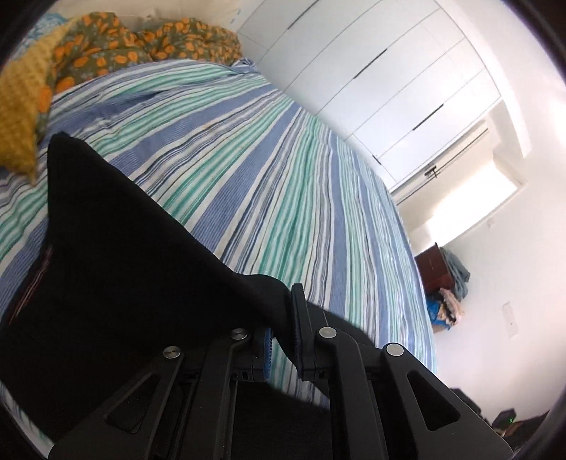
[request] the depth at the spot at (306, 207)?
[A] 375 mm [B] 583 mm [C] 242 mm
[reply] [B]
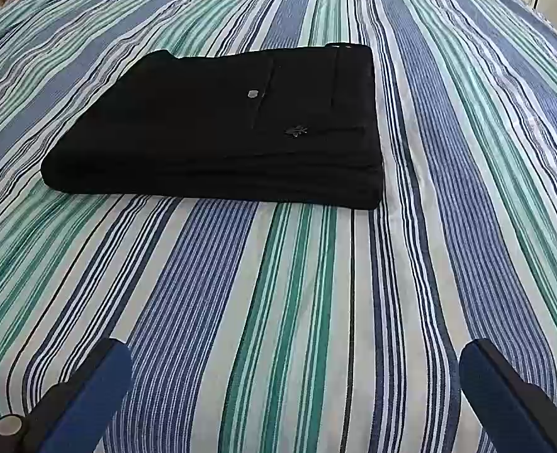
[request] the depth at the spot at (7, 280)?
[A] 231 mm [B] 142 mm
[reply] [A]
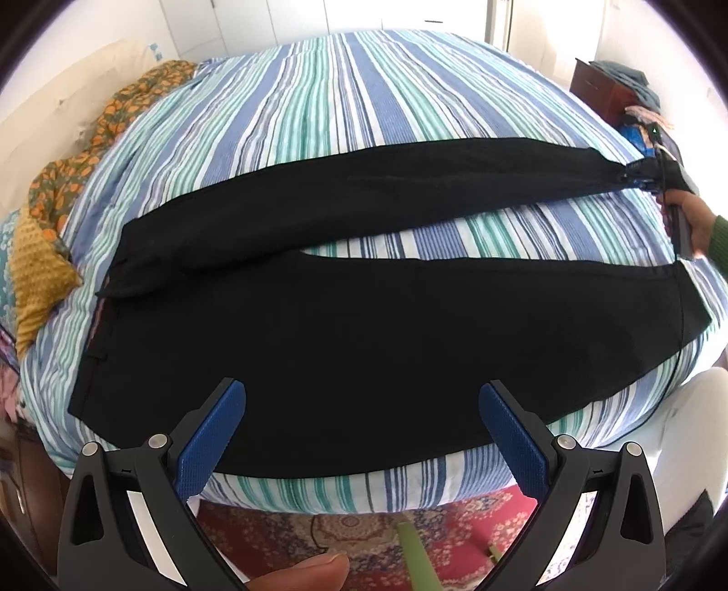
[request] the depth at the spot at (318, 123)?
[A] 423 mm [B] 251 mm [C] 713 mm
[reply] [A]
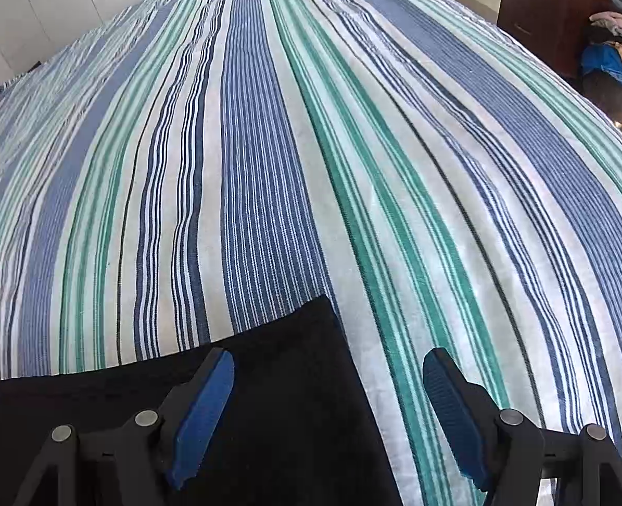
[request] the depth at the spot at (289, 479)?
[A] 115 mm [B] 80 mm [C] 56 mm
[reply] [A]
